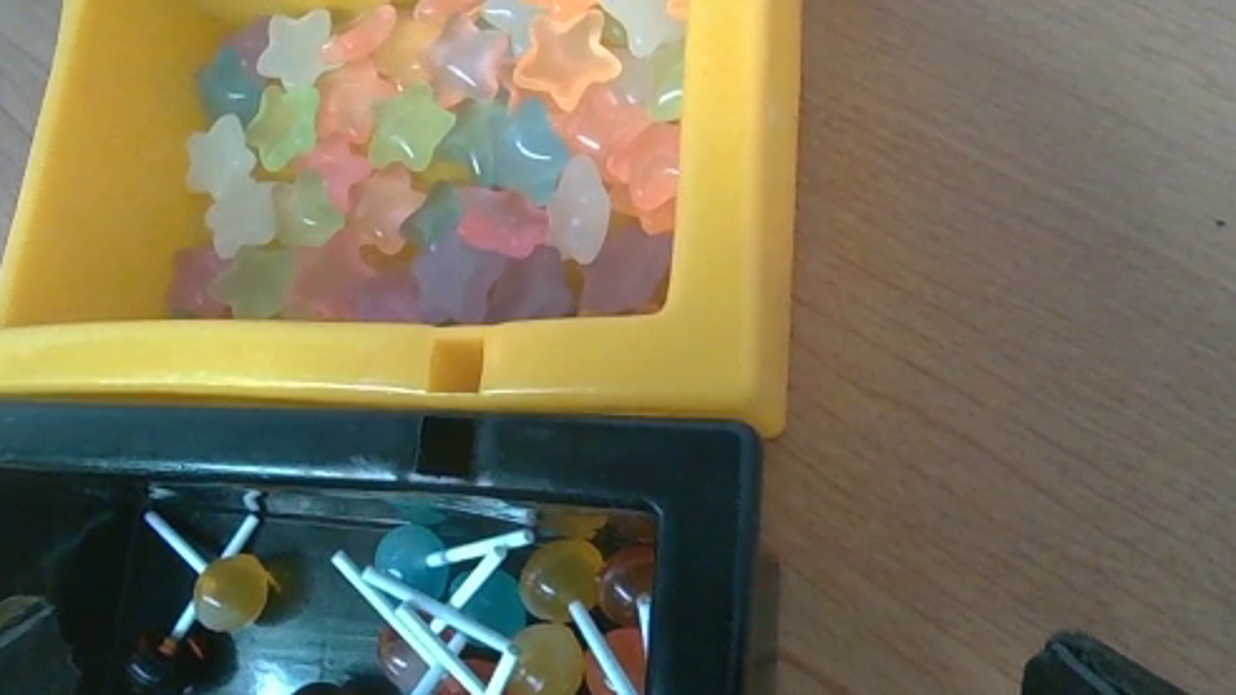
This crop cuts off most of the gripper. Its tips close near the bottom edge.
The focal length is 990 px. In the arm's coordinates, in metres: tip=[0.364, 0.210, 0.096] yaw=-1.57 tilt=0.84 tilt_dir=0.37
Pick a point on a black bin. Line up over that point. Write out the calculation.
Black bin: at (711, 580)
Spot straight below the gripper: (739, 668)
Error right in the image ≈ 0.014 m (measured in the arm's xy plane; from this camera angle, the point appears left of the landing spot)
Error up in the image ≈ 0.009 m
Image right, in the arm's axes = (cos(yaw), sin(yaw)) = (cos(-1.57), sin(-1.57)) = (0.001, -1.000)
Image up, in the arm's axes = (-sin(yaw), cos(yaw)) = (1.000, 0.001)
Move = error right * image right + error up * image up = 0.014 * (0.001, -1.000) + 0.009 * (1.000, 0.001) = (0.009, -0.014) m
Target = tip + move = (0.364, 0.210) + (0.009, -0.014) = (0.373, 0.196) m
Distance to move = sqrt(0.009^2 + (-0.014)^2) = 0.017 m
Lined up before the move (within 0.02 m)? 0.017 < 0.02, so yes
